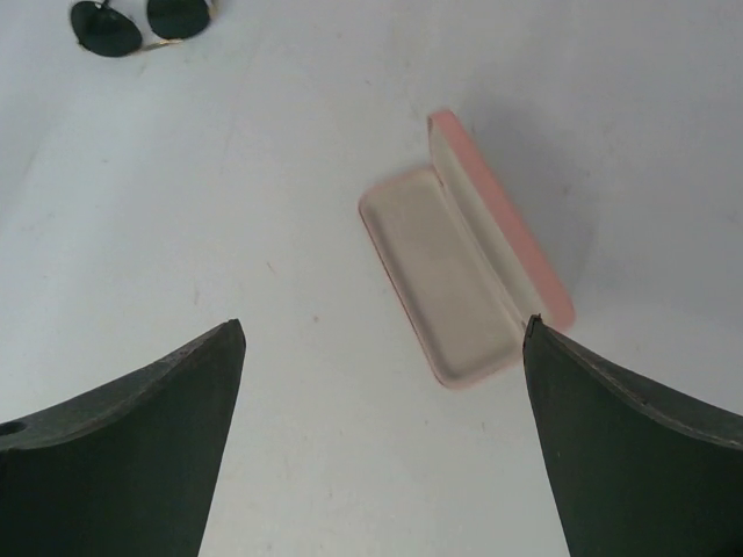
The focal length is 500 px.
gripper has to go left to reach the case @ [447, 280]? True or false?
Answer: False.
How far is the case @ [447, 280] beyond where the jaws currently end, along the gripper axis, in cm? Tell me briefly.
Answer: 15.3 cm or so.
